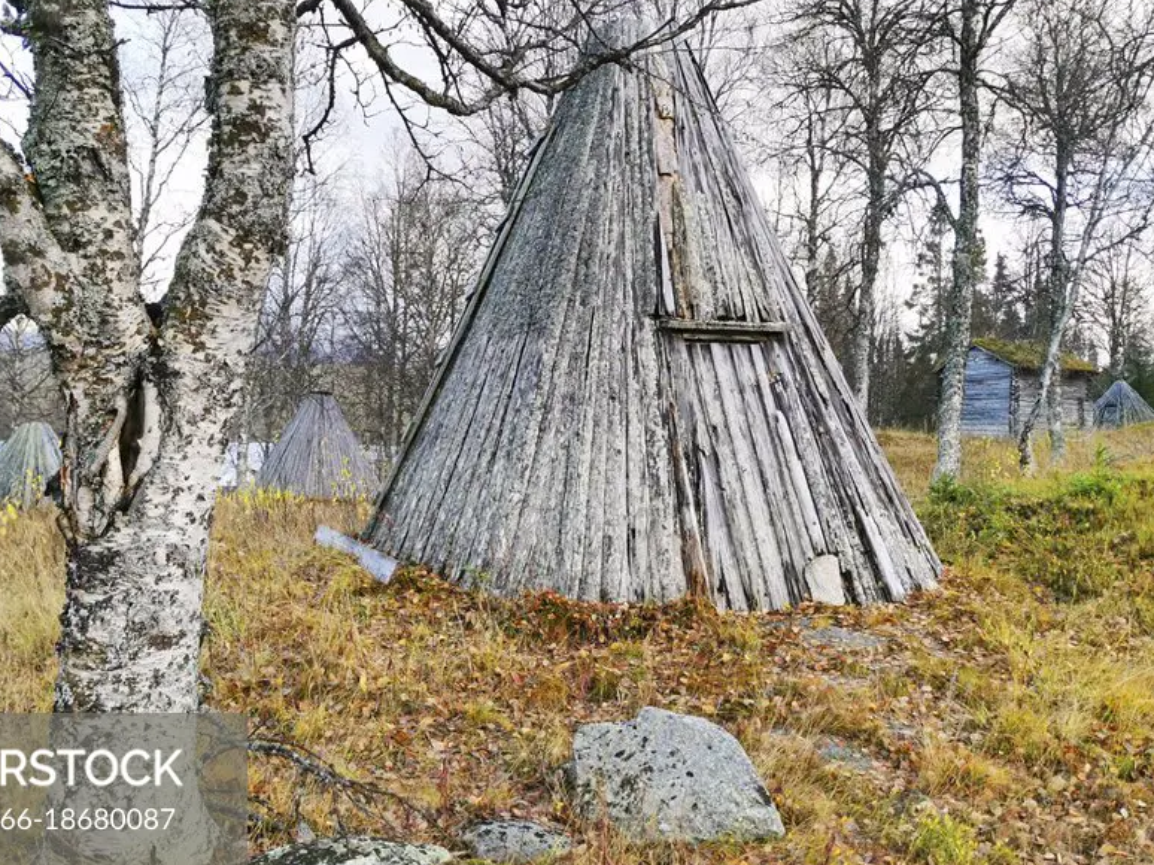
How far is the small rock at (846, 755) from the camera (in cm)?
379.6
